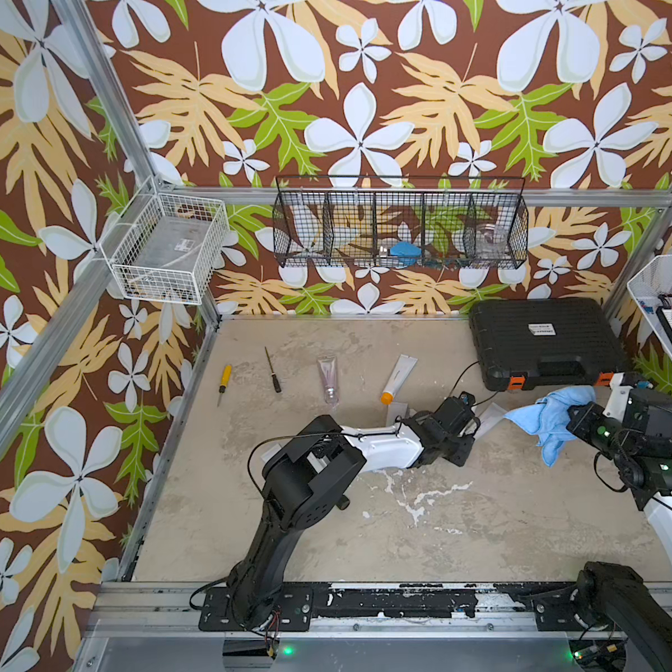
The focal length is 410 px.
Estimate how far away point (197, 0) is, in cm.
69.6
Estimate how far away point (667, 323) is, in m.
0.857
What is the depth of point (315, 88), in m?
0.792
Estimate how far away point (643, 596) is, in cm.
61.2
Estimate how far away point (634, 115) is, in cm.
83.8
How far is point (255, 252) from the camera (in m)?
1.094
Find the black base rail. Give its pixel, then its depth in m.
(554, 606), 0.757 m
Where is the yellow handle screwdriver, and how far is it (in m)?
(227, 371), 1.095 m
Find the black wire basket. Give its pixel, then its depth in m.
(329, 222), 0.994 m
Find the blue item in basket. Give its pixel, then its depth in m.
(406, 252), 0.963 m
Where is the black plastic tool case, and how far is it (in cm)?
(527, 343), 110.2 cm
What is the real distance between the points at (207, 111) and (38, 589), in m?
0.895
